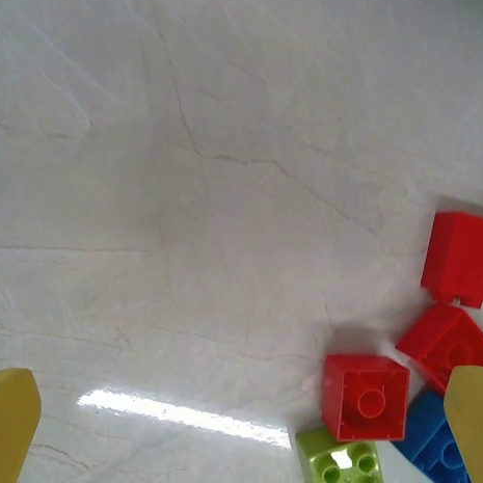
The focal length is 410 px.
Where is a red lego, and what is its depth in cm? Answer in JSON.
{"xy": [364, 397], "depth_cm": 17.9}
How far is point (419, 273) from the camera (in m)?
0.202
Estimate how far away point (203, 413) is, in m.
0.186
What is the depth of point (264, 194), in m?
0.189
